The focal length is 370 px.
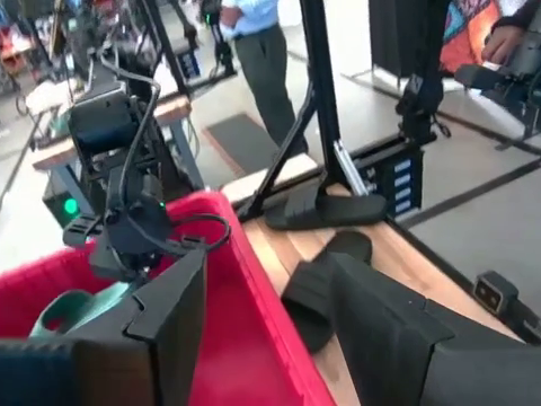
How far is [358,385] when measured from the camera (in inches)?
3.35

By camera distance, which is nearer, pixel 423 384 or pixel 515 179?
pixel 423 384

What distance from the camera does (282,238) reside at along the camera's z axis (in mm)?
780

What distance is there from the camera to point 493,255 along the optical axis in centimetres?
184.4

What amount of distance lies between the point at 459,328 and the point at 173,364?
0.173 feet

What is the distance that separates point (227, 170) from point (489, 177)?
5.614ft

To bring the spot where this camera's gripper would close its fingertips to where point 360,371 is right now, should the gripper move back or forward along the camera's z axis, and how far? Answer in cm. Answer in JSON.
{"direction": "back", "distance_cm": 2.6}

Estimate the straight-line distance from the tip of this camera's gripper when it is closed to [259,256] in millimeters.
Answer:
651

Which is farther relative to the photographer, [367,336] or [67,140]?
[67,140]

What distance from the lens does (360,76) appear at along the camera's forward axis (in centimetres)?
390.1

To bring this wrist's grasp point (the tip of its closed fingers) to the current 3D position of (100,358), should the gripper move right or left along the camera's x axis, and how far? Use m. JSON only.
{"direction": "left", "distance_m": 0.022}

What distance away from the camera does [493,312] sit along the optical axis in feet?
1.793

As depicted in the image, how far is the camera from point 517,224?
1967 mm

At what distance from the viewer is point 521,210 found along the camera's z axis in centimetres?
203.9

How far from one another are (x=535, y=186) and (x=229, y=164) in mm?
1938

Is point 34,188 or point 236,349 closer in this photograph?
point 236,349

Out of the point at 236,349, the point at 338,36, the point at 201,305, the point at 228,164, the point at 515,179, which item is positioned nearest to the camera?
the point at 201,305

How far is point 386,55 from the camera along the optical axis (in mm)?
3566

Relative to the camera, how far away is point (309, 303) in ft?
1.868

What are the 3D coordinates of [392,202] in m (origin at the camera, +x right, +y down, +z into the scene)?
(0.344, -0.001, 1.068)

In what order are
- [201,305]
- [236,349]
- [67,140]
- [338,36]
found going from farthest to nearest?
1. [338,36]
2. [67,140]
3. [236,349]
4. [201,305]

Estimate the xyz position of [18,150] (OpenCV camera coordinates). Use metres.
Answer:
(-3.311, -0.691, 4.512)

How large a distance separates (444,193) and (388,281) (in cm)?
240.8

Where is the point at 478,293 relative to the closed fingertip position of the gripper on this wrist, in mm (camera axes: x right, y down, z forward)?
(305, 114, 452)

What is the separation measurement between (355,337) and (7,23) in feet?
20.469

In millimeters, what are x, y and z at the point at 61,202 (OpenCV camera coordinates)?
(-1233, -4, 2048)

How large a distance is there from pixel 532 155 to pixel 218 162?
6.870ft
